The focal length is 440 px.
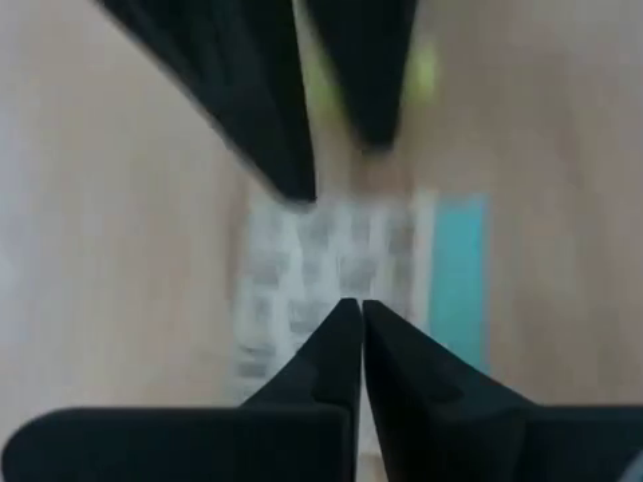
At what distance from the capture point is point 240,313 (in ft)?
0.490

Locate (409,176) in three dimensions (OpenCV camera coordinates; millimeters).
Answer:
(30, -22, 149)

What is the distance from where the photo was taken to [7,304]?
0.568 ft

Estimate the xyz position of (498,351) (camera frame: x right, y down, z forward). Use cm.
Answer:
(5.3, 3.3, 12.8)

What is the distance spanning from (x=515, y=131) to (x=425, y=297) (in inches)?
2.50

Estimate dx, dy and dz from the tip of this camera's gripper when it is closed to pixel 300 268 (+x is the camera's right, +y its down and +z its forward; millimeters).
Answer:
(-17, -11, 39)

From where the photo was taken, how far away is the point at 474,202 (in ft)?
0.463

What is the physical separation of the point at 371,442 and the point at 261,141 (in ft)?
0.305

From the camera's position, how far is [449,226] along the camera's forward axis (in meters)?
0.141

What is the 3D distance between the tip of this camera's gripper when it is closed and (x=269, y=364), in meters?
0.048

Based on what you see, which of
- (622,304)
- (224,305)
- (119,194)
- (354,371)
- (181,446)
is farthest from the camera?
(119,194)

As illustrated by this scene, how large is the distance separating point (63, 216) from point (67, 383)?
67mm

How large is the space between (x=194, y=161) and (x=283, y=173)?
7.1 cm

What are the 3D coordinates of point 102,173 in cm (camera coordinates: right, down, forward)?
(-9.1, -2.8, 18.0)

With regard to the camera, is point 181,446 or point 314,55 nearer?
point 181,446

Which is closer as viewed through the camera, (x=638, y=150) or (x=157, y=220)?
(x=638, y=150)

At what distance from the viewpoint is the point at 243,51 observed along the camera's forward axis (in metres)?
0.092

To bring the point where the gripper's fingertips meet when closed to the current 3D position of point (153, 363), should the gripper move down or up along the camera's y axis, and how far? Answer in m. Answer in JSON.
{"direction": "down", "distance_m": 0.023}

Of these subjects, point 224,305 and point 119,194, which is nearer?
point 224,305

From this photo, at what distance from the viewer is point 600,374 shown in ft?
0.395

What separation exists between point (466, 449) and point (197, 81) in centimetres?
9.3

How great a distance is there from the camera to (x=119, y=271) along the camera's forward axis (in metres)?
0.165

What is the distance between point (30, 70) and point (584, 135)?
23.9 centimetres

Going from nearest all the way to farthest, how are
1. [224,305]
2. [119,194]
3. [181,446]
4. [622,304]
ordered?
[181,446] < [622,304] < [224,305] < [119,194]

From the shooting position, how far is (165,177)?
0.563 ft

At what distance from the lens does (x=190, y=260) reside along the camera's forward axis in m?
0.159

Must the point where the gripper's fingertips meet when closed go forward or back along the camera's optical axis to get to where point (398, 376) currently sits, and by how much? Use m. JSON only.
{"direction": "back", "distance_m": 0.038}
